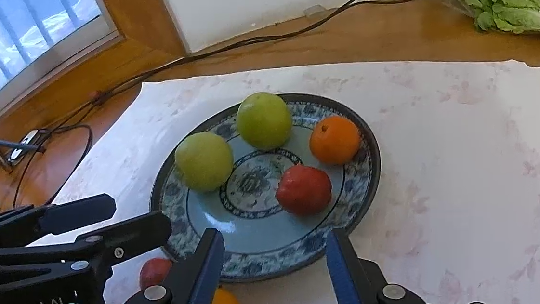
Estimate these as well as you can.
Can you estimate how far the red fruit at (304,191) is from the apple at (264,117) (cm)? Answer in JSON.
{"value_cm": 7.4}
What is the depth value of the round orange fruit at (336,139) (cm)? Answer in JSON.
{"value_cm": 19.4}
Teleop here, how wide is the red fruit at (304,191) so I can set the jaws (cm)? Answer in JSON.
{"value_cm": 3.3}
